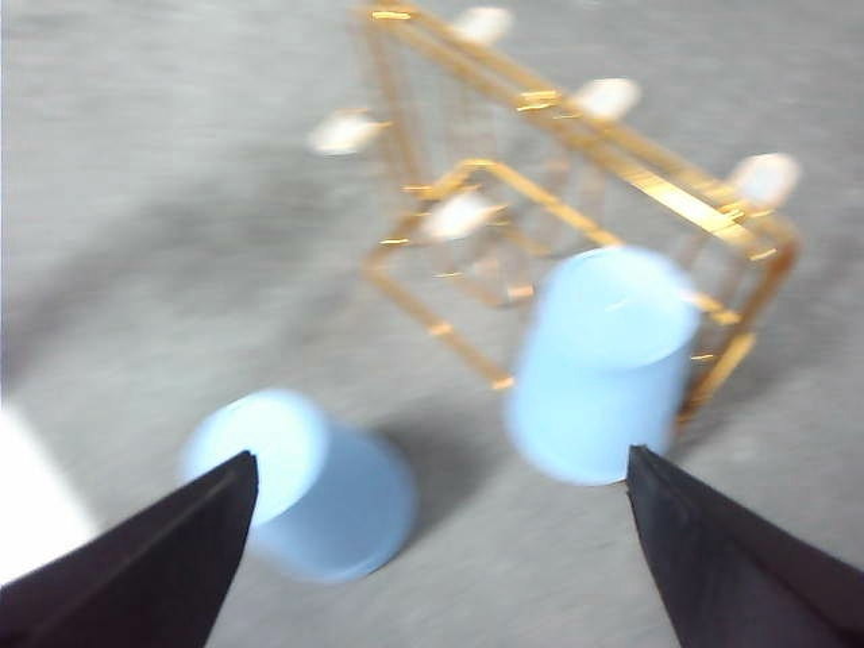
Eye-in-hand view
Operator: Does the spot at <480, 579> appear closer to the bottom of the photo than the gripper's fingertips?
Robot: Yes.
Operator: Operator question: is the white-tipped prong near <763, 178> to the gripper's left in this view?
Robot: No.
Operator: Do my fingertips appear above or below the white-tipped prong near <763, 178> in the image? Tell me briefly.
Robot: The fingertips appear below the white-tipped prong near <763, 178> in the image.
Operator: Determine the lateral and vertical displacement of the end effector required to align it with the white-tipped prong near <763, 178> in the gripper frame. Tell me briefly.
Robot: You'd move 131mm right and 36mm up.
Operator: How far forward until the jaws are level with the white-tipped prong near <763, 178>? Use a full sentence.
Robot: The axial distance from the jaws to the white-tipped prong near <763, 178> is 151mm.
